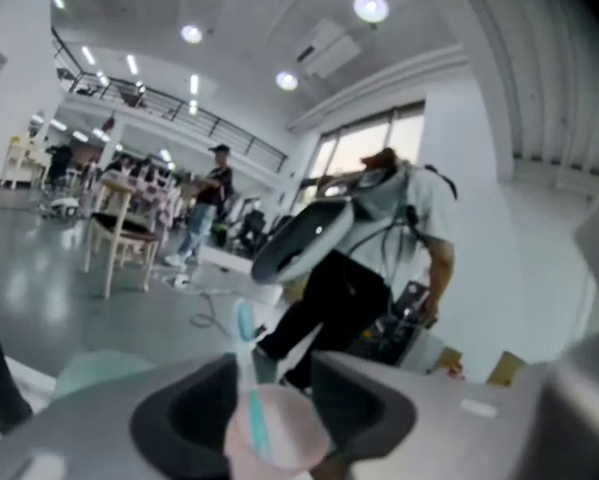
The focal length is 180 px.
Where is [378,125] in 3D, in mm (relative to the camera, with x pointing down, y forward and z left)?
(-2652, 3783, -1862)

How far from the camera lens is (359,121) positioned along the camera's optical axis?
14.076 feet

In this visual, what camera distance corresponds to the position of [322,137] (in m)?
5.426

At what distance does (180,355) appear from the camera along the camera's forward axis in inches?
24.89

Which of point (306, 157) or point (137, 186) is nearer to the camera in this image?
point (137, 186)

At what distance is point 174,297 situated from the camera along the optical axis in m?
1.073

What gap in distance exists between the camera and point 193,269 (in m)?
1.815

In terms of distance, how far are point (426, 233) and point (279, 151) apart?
20.564ft

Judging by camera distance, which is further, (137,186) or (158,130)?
(158,130)

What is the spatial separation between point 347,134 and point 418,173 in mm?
4710

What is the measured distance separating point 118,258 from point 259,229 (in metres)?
2.913

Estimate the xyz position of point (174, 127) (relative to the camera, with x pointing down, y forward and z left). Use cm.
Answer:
(-321.9, 386.0, 323.7)

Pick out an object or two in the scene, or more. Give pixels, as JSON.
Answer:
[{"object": "toothbrush", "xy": [246, 365]}, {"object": "pink cup", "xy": [273, 437]}]

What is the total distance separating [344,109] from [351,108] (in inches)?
8.43

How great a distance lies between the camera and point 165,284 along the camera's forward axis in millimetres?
1175

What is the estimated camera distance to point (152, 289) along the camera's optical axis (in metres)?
1.011

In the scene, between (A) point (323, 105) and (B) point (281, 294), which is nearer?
(B) point (281, 294)

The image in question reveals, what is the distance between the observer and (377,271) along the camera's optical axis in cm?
64.8
